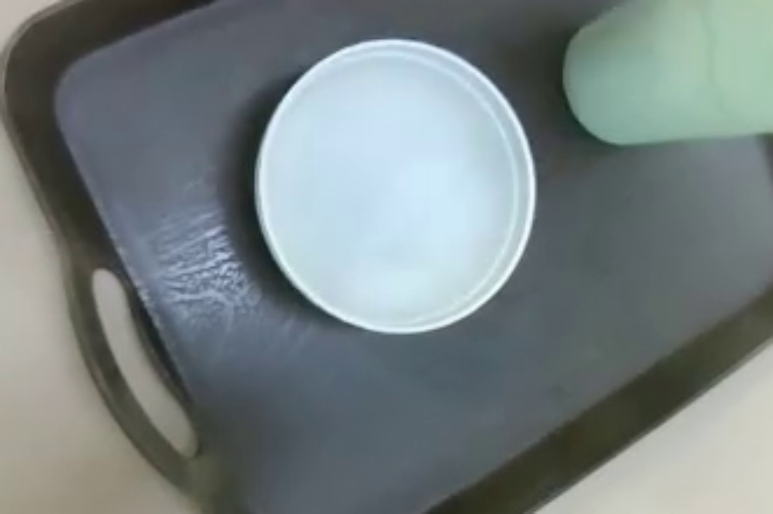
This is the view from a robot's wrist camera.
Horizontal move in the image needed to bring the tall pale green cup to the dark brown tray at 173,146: left.
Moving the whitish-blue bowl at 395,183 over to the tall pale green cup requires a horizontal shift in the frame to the right.
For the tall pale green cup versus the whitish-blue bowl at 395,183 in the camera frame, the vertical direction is up.
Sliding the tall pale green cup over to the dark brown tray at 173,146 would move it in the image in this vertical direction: down.
